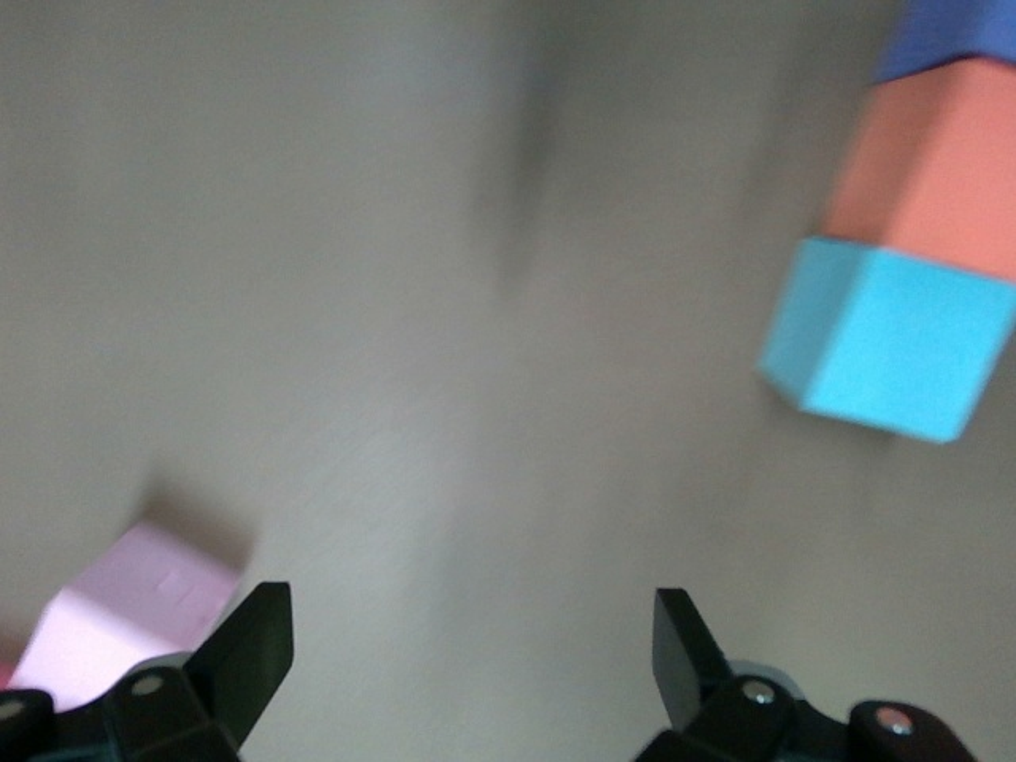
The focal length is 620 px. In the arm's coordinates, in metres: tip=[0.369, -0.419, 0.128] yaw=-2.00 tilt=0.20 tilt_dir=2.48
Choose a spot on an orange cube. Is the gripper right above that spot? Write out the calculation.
Orange cube: pixel (926, 189)
Where the gripper would land: (504, 437)
Error right in the image ≈ 0.148 m
Error up in the image ≈ 0.109 m
Image right, in the arm's axes = (cos(yaw), sin(yaw)) = (cos(-2.00), sin(-2.00)) = (-0.416, -0.909)
Image up, in the arm's axes = (-sin(yaw), cos(yaw)) = (0.909, -0.416)
Move = error right × image right + error up × image up = 0.148 × (-0.416, -0.909) + 0.109 × (0.909, -0.416) = (0.038, -0.180) m
Goal = tip + move = (0.369, -0.419) + (0.038, -0.180) = (0.407, -0.599) m
Length of the move = √(0.038² + (-0.180)²) = 0.184 m
Lined up (within 0.02 m)? 0.184 ≥ 0.02, so no
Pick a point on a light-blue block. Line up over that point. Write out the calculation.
Light-blue block: pixel (886, 340)
Where the gripper would land: (504, 437)
Error right in the image ≈ 0.143 m
Error up in the image ≈ 0.058 m
Image right, in the arm's axes = (cos(yaw), sin(yaw)) = (cos(-2.00), sin(-2.00)) = (-0.416, -0.909)
Image up, in the arm's axes = (-sin(yaw), cos(yaw)) = (0.909, -0.416)
Move = error right × image right + error up × image up = 0.143 × (-0.416, -0.909) + 0.058 × (0.909, -0.416) = (-0.007, -0.154) m
Goal = tip + move = (0.369, -0.419) + (-0.007, -0.154) = (0.362, -0.573) m
Length of the move = √((-0.007)² + (-0.154)²) = 0.154 m
Lined up before the move (within 0.02 m)? 0.154 ≥ 0.02, so no
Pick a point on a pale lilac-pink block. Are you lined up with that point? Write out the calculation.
Pale lilac-pink block: pixel (153, 596)
Where the gripper would land: (504, 437)
Error right in the image ≈ -0.173 m
Error up in the image ≈ -0.073 m
Image right, in the arm's axes = (cos(yaw), sin(yaw)) = (cos(-2.00), sin(-2.00)) = (-0.416, -0.909)
Image up, in the arm's axes = (-sin(yaw), cos(yaw)) = (0.909, -0.416)
Move = error right × image right + error up × image up = -0.173 × (-0.416, -0.909) + (-0.073) × (0.909, -0.416) = (0.006, 0.188) m
Goal = tip + move = (0.369, -0.419) + (0.006, 0.188) = (0.375, -0.231) m
Length of the move = √(0.006² + 0.188²) = 0.188 m
Lined up (within 0.02 m)? 0.188 ≥ 0.02, so no
